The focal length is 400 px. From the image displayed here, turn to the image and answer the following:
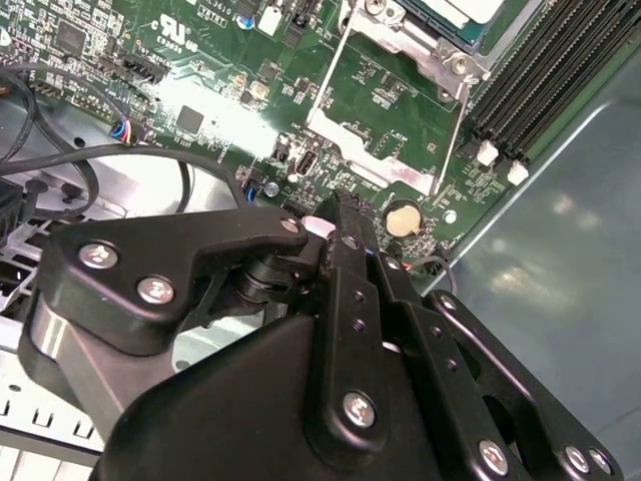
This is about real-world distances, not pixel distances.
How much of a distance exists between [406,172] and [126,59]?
0.464ft

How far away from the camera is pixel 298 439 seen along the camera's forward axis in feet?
0.199

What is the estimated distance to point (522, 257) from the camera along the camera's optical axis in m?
0.190

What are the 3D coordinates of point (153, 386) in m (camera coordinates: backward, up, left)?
(-0.064, -0.024, 0.027)

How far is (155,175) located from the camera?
0.729ft

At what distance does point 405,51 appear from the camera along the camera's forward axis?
0.168 meters

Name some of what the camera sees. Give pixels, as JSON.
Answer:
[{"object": "cpu cover", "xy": [373, 162]}]

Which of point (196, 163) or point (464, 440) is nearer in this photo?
point (464, 440)

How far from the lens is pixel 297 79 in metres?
0.184

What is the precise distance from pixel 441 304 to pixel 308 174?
0.114m

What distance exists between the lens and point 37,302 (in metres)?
0.068

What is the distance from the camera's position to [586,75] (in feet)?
0.600

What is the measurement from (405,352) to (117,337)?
0.199 feet

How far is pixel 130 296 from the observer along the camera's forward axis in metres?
0.064

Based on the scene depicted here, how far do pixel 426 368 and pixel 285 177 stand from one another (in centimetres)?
14.6

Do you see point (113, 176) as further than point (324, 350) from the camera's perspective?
Yes

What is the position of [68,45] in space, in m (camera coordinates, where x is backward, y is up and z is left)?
(-0.174, 0.086, 0.111)

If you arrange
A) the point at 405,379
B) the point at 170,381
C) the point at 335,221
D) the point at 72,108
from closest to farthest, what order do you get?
the point at 170,381, the point at 405,379, the point at 335,221, the point at 72,108
